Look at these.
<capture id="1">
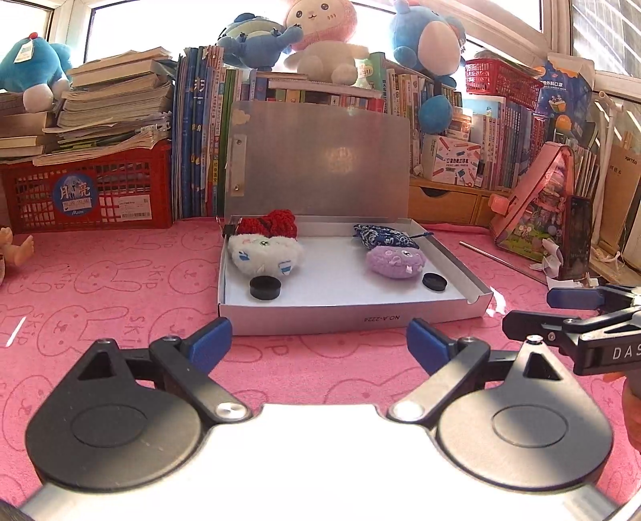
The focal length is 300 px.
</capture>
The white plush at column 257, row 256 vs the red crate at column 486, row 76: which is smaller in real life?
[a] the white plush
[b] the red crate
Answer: a
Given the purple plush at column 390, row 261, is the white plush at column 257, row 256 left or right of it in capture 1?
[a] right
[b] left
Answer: b
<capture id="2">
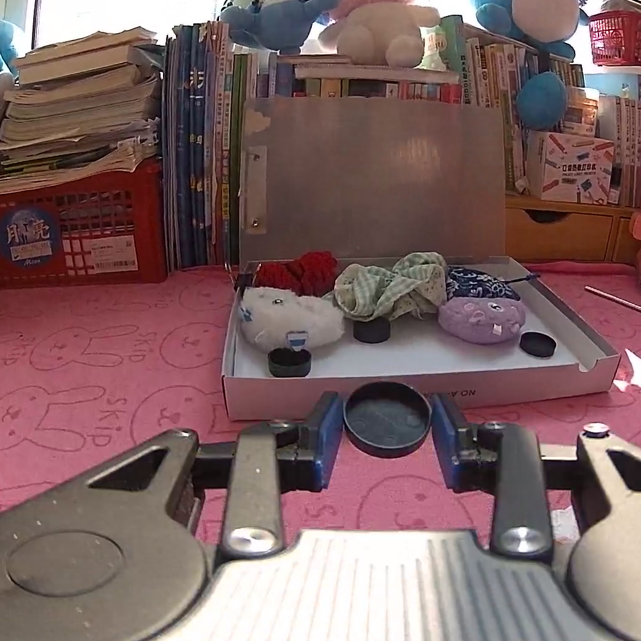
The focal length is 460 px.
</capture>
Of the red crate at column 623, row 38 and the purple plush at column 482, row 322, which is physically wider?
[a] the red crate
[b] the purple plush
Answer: a
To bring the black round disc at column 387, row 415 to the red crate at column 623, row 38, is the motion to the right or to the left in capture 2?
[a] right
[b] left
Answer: a
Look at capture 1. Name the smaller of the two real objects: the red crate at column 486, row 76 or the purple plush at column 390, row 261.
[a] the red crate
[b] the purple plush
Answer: b
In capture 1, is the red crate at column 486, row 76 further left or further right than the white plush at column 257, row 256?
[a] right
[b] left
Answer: a
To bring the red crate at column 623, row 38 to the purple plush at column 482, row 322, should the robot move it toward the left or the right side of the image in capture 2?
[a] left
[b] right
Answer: a
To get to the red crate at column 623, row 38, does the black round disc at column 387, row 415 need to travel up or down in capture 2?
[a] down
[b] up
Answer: b
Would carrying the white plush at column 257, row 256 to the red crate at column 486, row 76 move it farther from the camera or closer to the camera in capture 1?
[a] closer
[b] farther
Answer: b
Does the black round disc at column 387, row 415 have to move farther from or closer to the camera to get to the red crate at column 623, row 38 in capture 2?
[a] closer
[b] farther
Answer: b
